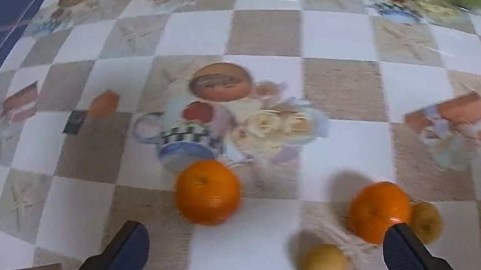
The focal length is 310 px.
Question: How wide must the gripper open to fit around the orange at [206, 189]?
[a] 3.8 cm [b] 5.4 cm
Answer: a

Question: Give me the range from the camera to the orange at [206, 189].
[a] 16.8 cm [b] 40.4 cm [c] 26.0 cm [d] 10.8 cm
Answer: a

